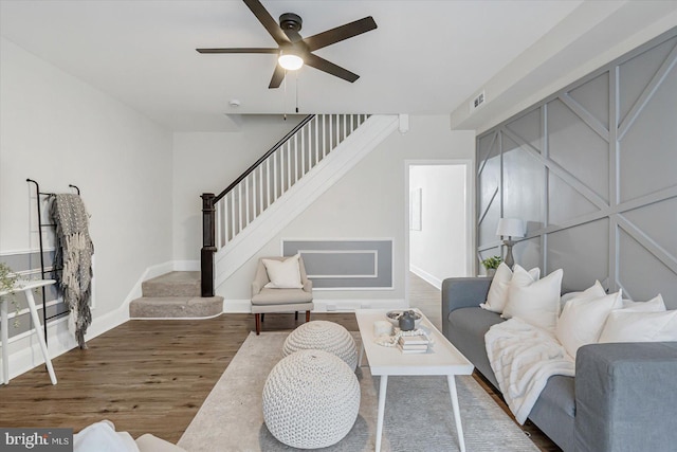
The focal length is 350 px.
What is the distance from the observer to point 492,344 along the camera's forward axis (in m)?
2.44

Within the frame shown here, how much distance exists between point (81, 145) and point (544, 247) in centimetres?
480

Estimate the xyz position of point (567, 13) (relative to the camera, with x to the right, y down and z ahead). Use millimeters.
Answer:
(1627, -1511, 2506)

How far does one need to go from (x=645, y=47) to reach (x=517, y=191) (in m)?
1.77

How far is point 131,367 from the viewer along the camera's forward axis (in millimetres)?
3039

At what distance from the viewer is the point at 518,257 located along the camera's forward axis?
12.9ft

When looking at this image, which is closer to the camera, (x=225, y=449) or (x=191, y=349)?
(x=225, y=449)

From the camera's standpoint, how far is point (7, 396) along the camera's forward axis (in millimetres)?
2535

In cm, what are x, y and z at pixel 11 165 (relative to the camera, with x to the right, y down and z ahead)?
(-269, -49, 289)

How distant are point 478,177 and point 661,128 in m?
2.73

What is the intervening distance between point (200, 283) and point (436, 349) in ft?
11.7

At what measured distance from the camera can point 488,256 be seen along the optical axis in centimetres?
470

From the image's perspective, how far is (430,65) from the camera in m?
3.33

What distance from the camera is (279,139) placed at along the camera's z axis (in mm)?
5852

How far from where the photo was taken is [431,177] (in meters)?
7.30

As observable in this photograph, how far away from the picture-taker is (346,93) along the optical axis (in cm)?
407

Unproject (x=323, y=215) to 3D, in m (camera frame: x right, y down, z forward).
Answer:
(-0.22, -0.15, 5.02)

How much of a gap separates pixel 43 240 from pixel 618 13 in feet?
15.6

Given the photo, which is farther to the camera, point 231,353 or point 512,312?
point 231,353

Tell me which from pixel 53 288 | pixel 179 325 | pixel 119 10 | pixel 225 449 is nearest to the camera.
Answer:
pixel 225 449

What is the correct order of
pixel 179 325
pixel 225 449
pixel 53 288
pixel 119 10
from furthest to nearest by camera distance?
pixel 179 325, pixel 53 288, pixel 119 10, pixel 225 449

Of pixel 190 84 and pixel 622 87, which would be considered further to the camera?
pixel 190 84

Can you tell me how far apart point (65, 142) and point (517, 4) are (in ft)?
13.4
